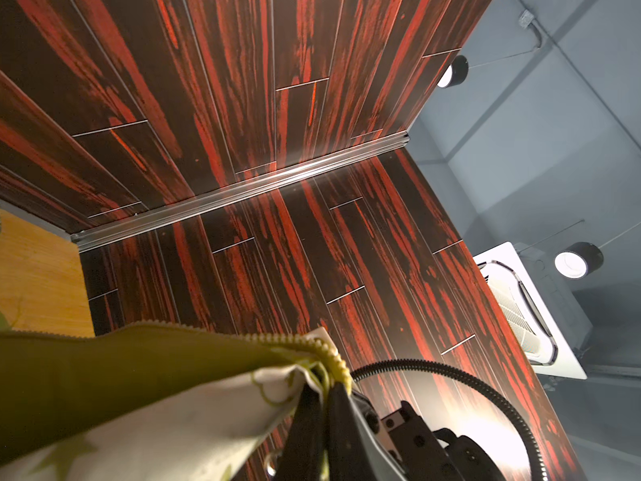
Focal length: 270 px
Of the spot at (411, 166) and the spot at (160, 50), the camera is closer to the spot at (160, 50).
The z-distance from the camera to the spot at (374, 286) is 28.5 inches.
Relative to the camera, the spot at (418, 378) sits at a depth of 26.3 inches.
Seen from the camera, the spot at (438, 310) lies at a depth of 28.7 inches.
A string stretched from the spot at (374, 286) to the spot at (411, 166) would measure 15.6 inches.
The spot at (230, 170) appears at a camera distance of 26.5 inches.
